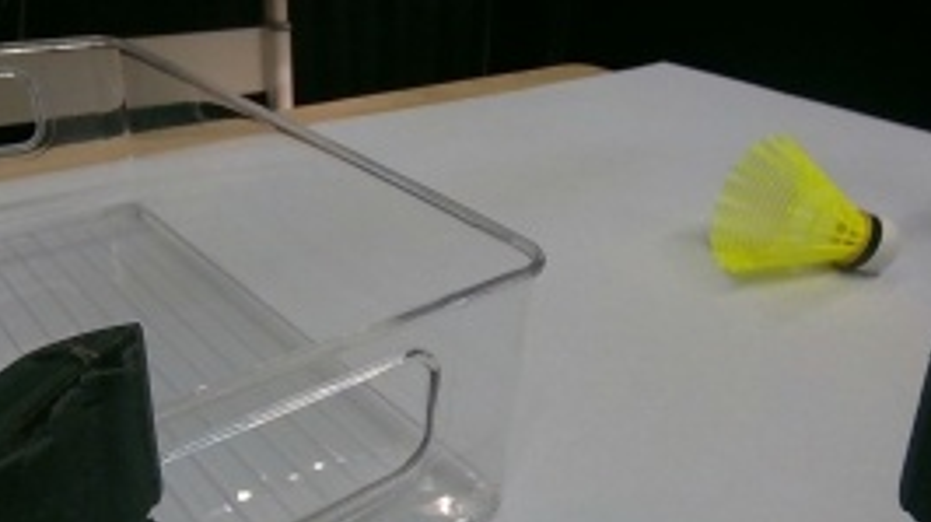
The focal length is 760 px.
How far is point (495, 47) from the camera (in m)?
1.628
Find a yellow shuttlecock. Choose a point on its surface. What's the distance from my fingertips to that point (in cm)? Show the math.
Where the fingertips would meet: pixel (523, 380), depth ≈ 11.4 cm
Yellow shuttlecock: pixel (785, 218), depth ≈ 33.5 cm
Ahead = object depth - fingertip depth = 33.5 - 11.4 = 22.1 cm
Right of the fingertips ≈ 13.5 cm
Down from the fingertips ≈ -5.7 cm
Total distance = √(ahead² + right² + down²) = √(22.1² + 13.5² + (-5.7)²) = 26.5 cm
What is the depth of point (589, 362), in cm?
27.8
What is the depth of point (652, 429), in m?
0.249
